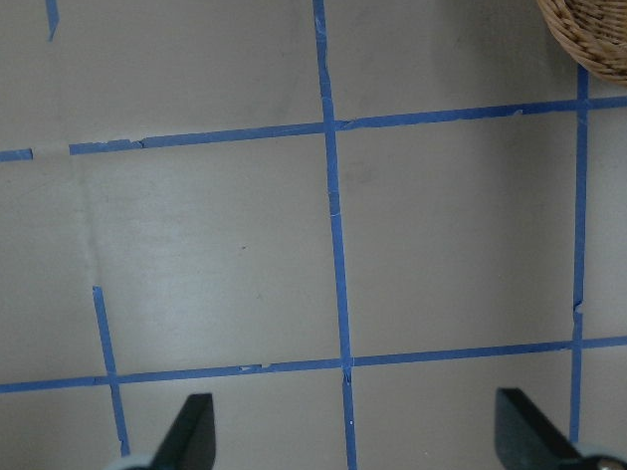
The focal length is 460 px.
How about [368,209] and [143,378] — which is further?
[143,378]

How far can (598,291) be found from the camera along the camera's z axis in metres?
0.463

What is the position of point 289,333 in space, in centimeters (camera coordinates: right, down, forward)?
(-2.5, 10.1, 47.6)

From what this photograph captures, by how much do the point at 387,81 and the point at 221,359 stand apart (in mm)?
323

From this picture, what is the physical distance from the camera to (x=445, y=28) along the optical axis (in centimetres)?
41.7

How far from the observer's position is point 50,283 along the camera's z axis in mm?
470

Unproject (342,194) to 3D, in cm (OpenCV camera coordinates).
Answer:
(2.8, -3.9, 44.8)

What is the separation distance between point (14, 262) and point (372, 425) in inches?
15.97

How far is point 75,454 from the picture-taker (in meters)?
0.508

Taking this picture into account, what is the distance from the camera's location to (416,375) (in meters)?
0.483

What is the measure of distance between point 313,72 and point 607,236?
32.7cm

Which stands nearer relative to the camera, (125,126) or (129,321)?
(125,126)

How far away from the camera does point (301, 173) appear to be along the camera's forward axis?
17.50 inches

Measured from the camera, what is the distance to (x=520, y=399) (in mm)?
134

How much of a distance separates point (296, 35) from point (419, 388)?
1.219 feet

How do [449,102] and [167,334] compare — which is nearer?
[449,102]

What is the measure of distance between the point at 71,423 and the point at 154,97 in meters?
0.358

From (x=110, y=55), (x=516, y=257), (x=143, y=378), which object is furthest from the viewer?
(x=143, y=378)

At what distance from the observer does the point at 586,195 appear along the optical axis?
44.4cm

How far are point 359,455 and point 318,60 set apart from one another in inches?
16.13

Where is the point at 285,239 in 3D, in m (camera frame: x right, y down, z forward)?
(-0.028, 0.004, 0.457)

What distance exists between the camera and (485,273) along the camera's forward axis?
46.1 cm

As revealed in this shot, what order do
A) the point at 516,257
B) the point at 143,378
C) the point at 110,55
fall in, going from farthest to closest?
the point at 143,378, the point at 516,257, the point at 110,55
